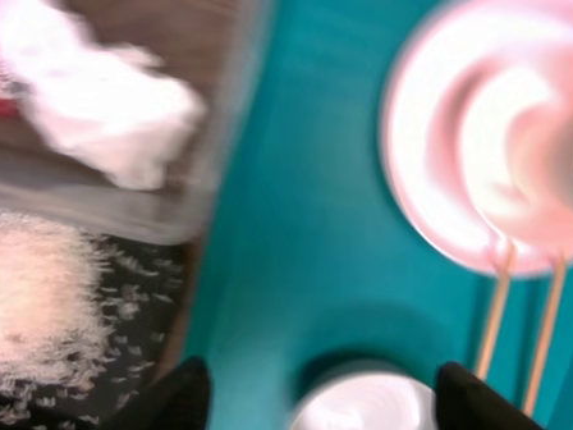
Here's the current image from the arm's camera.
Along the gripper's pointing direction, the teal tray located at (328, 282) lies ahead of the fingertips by 17.9 centimetres.
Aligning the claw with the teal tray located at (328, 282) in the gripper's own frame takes 0.3 centimetres to the right and 9.0 centimetres down.
